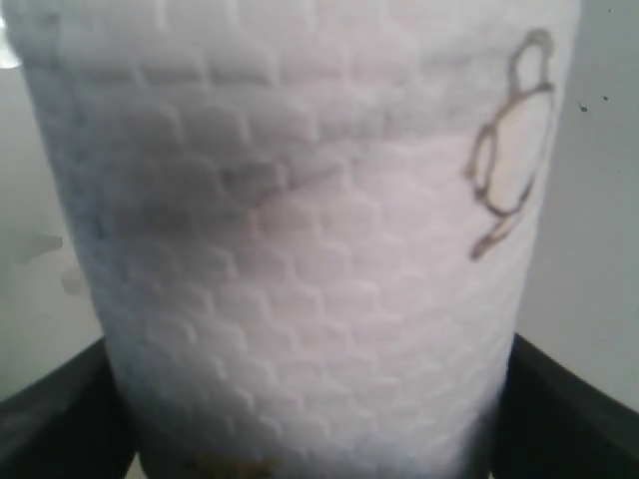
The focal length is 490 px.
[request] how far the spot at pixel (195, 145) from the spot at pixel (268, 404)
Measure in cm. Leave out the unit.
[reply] 3.7
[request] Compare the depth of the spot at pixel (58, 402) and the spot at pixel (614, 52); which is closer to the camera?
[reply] spot at pixel (58, 402)
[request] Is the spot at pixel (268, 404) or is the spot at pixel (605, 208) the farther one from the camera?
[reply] spot at pixel (605, 208)
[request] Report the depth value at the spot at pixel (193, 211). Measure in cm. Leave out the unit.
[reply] 5.8
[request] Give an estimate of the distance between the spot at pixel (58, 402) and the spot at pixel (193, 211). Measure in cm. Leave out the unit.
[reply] 4.4
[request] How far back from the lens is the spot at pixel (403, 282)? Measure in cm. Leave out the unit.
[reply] 6.3
